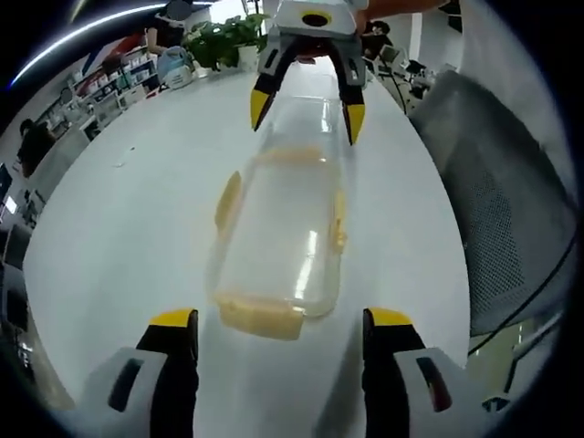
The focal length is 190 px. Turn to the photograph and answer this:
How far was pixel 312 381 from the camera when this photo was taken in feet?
0.34

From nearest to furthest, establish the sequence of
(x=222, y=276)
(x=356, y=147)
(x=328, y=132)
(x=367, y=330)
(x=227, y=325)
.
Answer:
(x=367, y=330) < (x=227, y=325) < (x=222, y=276) < (x=356, y=147) < (x=328, y=132)

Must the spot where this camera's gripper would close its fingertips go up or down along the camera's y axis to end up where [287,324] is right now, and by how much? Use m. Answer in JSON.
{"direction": "down", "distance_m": 0.027}

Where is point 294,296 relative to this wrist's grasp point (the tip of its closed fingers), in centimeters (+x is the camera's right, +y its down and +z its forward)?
(0.7, 0.8, 1.8)

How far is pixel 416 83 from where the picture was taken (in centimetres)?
226.4

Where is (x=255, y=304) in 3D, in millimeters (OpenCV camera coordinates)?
(-25, 65, 139)

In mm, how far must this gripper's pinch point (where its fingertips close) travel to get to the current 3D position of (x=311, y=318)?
31

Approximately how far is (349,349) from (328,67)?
2.798 ft

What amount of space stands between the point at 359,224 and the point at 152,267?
0.21m

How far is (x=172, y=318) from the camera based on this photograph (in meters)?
0.09

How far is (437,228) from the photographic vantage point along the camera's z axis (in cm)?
16.9

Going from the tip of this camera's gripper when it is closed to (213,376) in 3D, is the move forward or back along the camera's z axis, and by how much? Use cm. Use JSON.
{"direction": "back", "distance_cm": 1.9}

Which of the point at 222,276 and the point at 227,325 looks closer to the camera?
the point at 227,325

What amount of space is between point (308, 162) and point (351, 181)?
5.7 centimetres

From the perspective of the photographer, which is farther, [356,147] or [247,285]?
[356,147]

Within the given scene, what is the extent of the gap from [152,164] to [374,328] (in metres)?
0.36

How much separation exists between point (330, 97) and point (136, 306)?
1.630ft

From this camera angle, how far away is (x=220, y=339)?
12.3 centimetres

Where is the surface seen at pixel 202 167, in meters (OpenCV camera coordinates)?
(-0.116, -0.072, 0.236)

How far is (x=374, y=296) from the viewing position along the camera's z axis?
13.8 centimetres

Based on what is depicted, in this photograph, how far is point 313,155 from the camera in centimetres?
23.6

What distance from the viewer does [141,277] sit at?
150mm

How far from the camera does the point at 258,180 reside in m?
0.21

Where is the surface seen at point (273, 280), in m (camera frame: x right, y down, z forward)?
(-0.012, 0.048, 0.150)

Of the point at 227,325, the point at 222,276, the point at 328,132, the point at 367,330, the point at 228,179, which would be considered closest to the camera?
the point at 367,330

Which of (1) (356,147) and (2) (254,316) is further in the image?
(1) (356,147)

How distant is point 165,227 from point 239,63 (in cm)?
72.1
